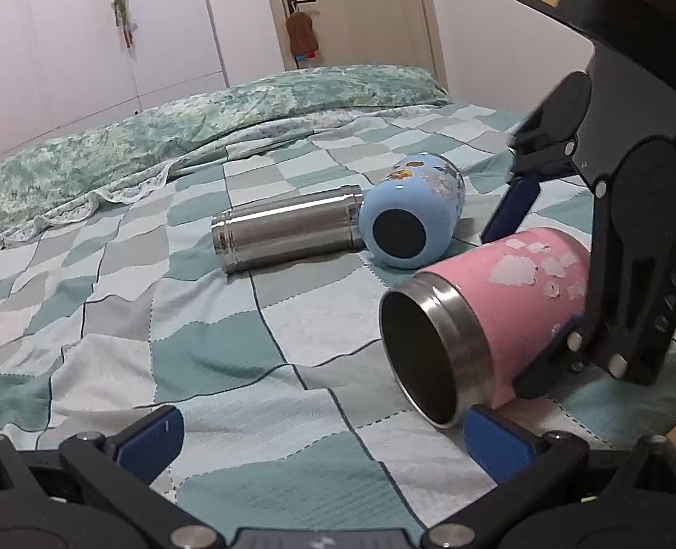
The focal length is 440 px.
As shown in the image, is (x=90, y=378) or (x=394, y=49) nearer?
(x=90, y=378)

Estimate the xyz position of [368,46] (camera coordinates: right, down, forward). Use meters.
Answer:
(0.168, -1.218, 2.145)

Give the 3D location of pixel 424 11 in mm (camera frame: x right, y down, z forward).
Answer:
(495, -1492, 2157)

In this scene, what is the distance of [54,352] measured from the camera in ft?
1.126

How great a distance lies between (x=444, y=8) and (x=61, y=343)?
2505 millimetres

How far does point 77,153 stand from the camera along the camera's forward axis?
0.973 meters

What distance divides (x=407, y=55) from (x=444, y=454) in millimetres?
2444

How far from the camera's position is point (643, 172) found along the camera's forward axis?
0.436 feet

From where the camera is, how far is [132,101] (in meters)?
1.838

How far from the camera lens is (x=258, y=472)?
0.668 ft

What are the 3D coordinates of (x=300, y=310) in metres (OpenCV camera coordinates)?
(-0.029, 0.028, 0.349)

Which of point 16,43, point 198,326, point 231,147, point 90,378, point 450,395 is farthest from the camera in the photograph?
point 16,43

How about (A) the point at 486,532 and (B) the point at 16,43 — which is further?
(B) the point at 16,43

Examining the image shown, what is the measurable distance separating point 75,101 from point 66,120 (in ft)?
0.331

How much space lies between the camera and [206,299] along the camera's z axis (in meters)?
0.392

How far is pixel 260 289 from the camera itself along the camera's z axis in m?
0.394

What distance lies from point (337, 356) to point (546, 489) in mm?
221

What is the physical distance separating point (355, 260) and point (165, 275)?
0.208 meters

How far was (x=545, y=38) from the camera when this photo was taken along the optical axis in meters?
1.594

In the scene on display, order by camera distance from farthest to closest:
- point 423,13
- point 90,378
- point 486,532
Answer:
point 423,13, point 90,378, point 486,532

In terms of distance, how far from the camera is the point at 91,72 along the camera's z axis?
1705 millimetres

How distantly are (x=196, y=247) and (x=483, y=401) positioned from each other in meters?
0.412
